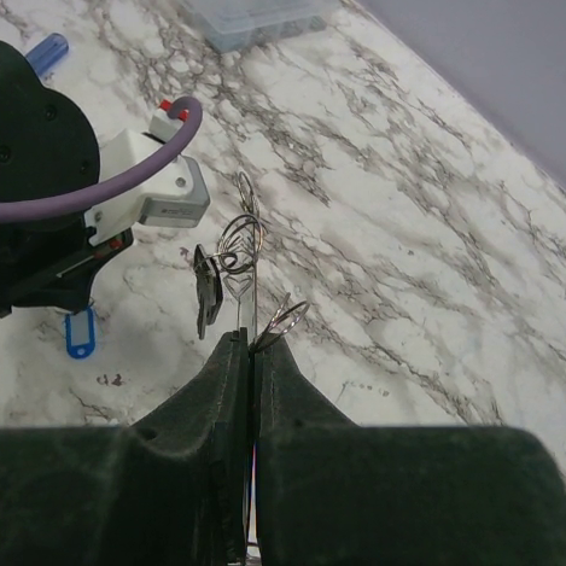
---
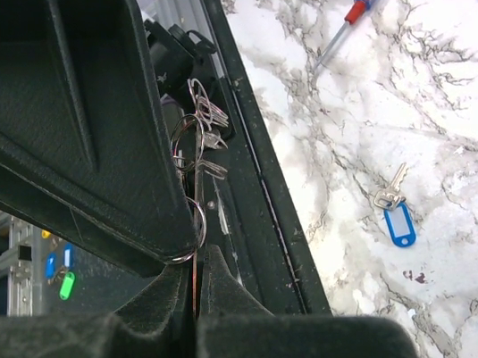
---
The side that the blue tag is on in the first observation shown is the left.
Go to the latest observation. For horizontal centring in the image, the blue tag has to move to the left.
